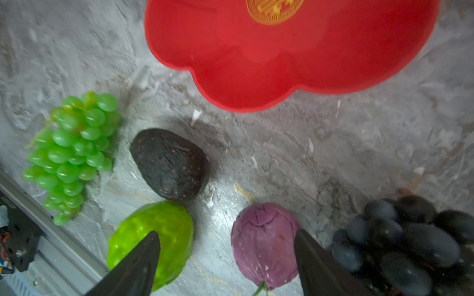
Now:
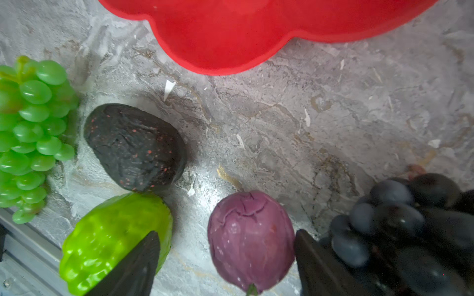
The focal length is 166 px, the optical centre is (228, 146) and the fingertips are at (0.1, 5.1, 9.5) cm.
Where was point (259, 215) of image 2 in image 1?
[268, 226]
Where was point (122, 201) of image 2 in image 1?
[157, 208]
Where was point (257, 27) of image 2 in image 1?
[270, 75]
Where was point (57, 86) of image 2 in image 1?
[109, 113]
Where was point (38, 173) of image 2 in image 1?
[81, 182]
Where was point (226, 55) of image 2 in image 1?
[246, 98]
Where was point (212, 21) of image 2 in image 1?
[235, 69]
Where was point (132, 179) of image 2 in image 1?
[169, 189]
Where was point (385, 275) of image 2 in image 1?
[376, 279]
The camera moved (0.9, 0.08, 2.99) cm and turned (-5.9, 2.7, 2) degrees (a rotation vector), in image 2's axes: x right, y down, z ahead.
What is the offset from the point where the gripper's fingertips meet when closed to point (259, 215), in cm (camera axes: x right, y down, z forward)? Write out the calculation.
Match in image 1: (268, 226)
Lens distortion: small, but non-square pixels can throw off triangulation
Estimated depth ≈ 9.0 cm
Right of the camera ≈ 1.7 cm
Down from the camera ≈ 3.5 cm
Offset = (right, down, depth) − fingertips = (1.7, 3.5, 9.0) − (0.1, 5.1, 9.5) = (1.6, -1.6, -0.5) cm
If I closed now, would that point be between the fingertips? maybe
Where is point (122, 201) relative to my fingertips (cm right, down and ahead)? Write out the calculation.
Match in image 1: (157, 208)
Lens distortion: small
Without the rotation = (157, 208) rotated by (5.9, -2.7, -2) degrees = (152, 193)
Disparity in x = 152 − 122 = 30 px
Pixels from centre = 152 − 228 = -76 px
Depth = (focal length × move right − pixels from centre × move ahead) ÷ disparity = (166 × 0.9 − (-76) × 2.99) ÷ 30 = (149.4 − (-227.24)) ÷ 30 = 376.64 ÷ 30 = 12.6 cm
Right of the camera ≈ -8.0 cm
Down from the camera ≈ 3.9 cm
Offset = (right, down, depth) − fingertips = (-8.0, 3.9, 12.6) − (0.1, 5.1, 9.5) = (-8.1, -1.2, 3.1) cm
If I closed now, would that point be between the fingertips? no
